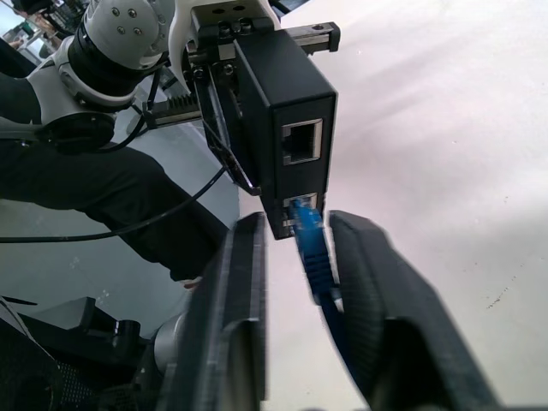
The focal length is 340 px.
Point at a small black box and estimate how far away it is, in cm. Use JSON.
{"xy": [288, 100], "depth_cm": 8.5}
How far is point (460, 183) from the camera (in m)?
0.207
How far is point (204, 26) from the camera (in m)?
0.131
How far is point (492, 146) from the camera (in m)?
0.210
